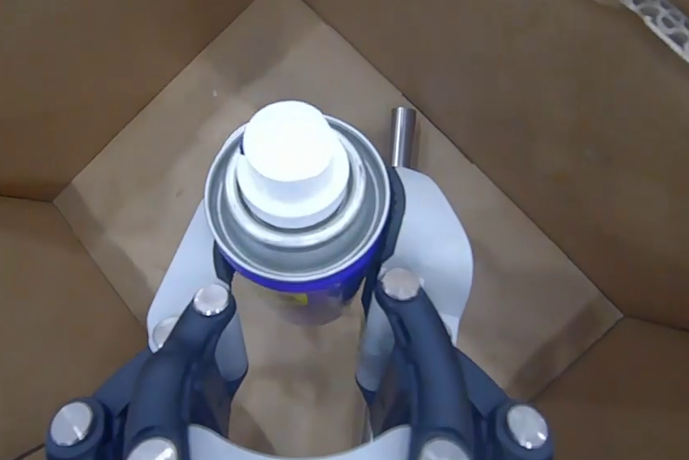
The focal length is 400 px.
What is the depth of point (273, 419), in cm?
22.4
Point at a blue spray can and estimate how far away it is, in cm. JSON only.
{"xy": [296, 210], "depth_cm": 8.0}
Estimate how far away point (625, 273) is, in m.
0.165
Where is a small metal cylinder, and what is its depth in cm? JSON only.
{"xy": [403, 137], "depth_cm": 22.0}
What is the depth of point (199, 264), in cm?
9.7
